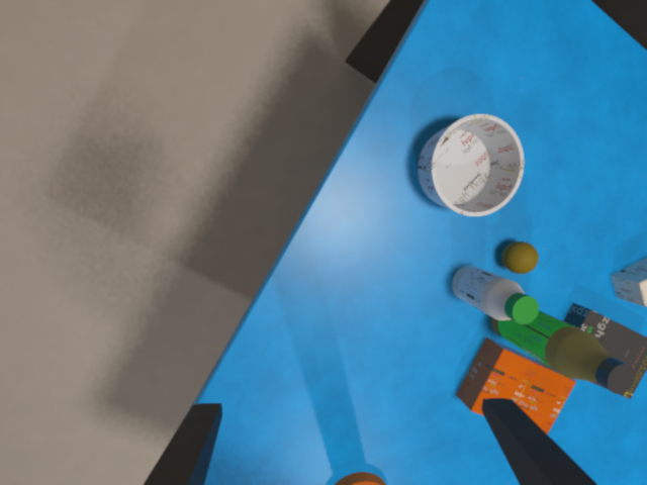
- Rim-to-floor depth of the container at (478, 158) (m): 0.048
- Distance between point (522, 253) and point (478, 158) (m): 0.126
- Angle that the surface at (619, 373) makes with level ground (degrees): 1
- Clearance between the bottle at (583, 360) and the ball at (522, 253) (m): 0.041
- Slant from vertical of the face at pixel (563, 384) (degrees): 90
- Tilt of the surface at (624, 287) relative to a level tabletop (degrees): 90
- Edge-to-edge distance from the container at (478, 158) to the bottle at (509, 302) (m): 0.071
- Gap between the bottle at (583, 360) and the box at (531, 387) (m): 0.009
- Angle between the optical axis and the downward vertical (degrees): 14
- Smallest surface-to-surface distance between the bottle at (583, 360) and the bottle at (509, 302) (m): 0.032
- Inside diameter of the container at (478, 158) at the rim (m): 0.100
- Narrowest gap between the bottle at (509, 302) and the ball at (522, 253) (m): 0.022
